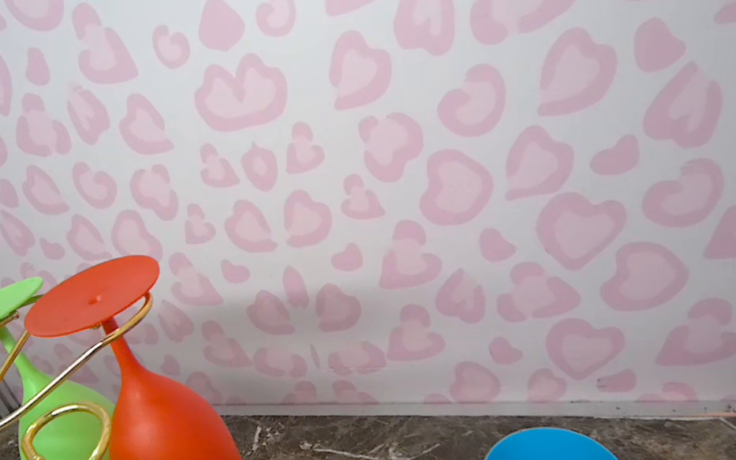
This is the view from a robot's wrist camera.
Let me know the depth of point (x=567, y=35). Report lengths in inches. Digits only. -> 18.8
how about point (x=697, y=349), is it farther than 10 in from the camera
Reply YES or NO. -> YES
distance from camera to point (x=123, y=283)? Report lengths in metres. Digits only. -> 0.273
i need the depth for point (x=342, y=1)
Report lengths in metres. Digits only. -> 0.496
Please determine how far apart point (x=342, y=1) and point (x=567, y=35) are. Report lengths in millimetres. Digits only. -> 188
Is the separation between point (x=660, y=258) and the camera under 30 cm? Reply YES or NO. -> NO
